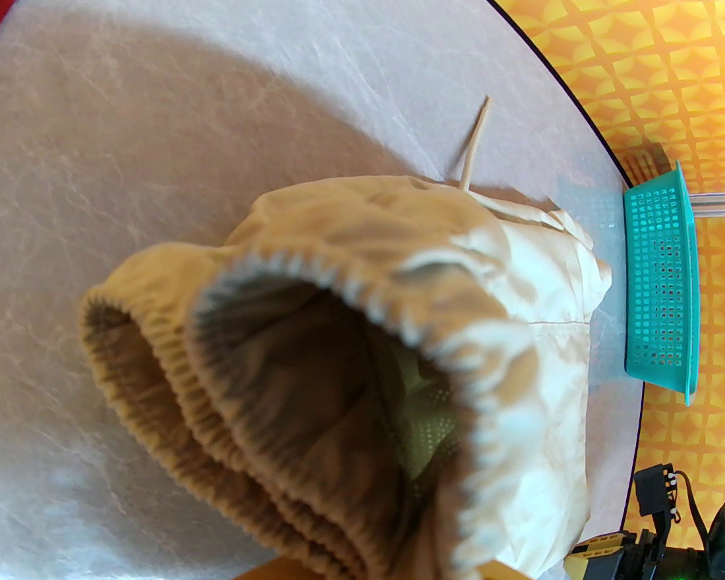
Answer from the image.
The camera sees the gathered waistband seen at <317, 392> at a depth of 67 mm.
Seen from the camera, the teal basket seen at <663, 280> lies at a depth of 500 mm.
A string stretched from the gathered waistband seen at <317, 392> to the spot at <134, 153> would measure 111 mm.
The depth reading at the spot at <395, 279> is 51 mm.
